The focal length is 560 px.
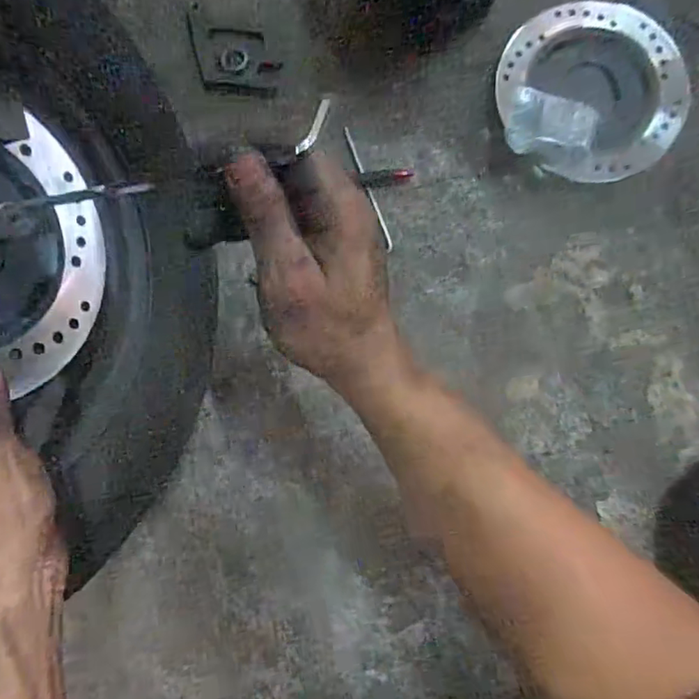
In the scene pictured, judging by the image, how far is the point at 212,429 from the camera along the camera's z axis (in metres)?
0.53

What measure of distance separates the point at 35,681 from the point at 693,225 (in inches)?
22.99

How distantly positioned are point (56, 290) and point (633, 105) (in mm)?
510

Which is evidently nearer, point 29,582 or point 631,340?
point 29,582

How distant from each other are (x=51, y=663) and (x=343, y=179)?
9.47 inches

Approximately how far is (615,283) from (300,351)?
36.6 centimetres

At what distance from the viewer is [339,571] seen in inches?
20.54

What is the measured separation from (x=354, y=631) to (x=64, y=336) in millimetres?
365

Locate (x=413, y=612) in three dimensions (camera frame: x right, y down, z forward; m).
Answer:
(0.056, 0.230, 0.503)

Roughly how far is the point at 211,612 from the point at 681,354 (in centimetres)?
47.8

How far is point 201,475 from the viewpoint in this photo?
525 millimetres

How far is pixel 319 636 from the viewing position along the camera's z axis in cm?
51.4

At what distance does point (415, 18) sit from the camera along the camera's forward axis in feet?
1.72

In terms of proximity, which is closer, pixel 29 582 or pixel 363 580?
pixel 29 582

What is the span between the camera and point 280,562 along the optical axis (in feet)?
1.72

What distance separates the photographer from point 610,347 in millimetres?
506

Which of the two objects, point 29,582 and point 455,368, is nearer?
point 29,582

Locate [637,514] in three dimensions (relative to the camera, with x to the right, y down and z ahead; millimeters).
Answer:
(241, 138, 485)

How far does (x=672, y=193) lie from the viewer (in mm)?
524

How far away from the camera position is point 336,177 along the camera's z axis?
239 mm

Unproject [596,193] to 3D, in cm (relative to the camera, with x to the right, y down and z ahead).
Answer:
(22.8, -14.5, 52.1)
